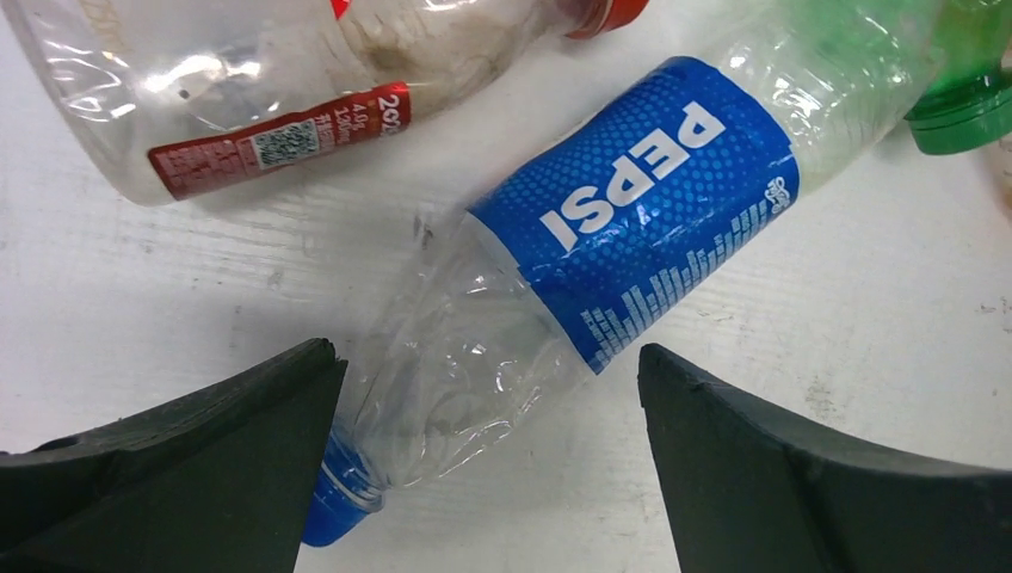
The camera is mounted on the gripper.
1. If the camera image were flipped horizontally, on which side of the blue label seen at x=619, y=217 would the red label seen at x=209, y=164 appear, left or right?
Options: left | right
right
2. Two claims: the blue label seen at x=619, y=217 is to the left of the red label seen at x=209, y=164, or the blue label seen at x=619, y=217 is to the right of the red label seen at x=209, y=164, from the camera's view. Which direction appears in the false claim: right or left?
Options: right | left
left
